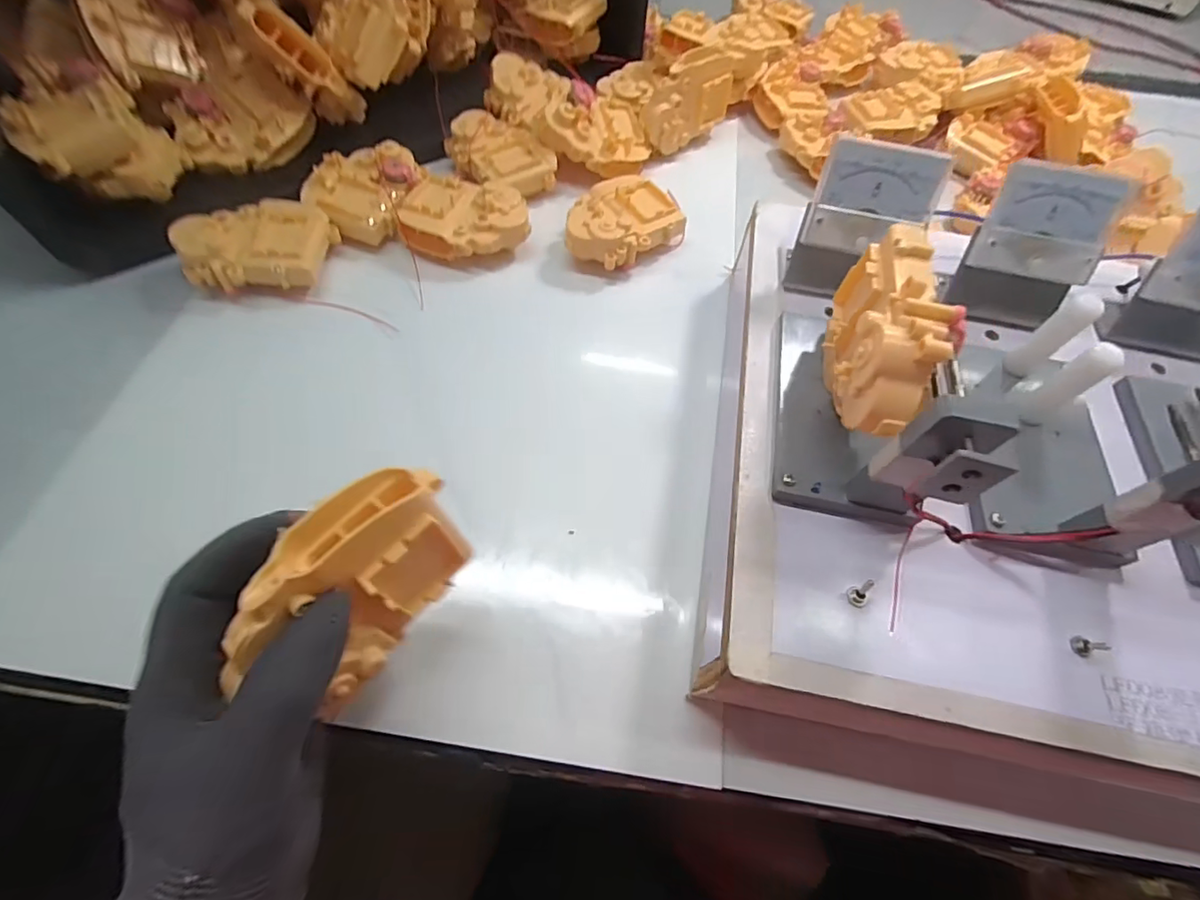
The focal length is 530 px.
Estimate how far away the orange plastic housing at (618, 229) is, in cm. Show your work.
Edge pixels: (565, 223), (686, 223)
Actual size ~ 9.8 cm
Apparent size = 686 - 565 = 121 px
Depth = focal length * actual size / apparent size = 530 * 9.8 / 121 = 42.9 cm
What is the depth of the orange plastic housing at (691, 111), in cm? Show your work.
Edge pixels: (731, 60), (649, 143)
Actual size ~ 10.7 cm
Apparent size = sqrt((731 - 649)**2 + (143 - 60)**2) = 117 px
Depth = focal length * actual size / apparent size = 530 * 10.7 / 117 = 48.5 cm
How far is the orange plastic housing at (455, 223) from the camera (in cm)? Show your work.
Edge pixels: (396, 214), (530, 226)
Actual size ~ 10.6 cm
Apparent size = sqrt((530 - 396)**2 + (226 - 214)**2) = 135 px
Depth = focal length * actual size / apparent size = 530 * 10.6 / 135 = 41.6 cm
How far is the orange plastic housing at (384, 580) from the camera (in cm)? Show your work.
Edge pixels: (423, 470), (229, 700)
Actual size ~ 11.8 cm
Apparent size = sqrt((423 - 229)**2 + (700 - 470)**2) = 301 px
Depth = focal length * actual size / apparent size = 530 * 11.8 / 301 = 20.8 cm
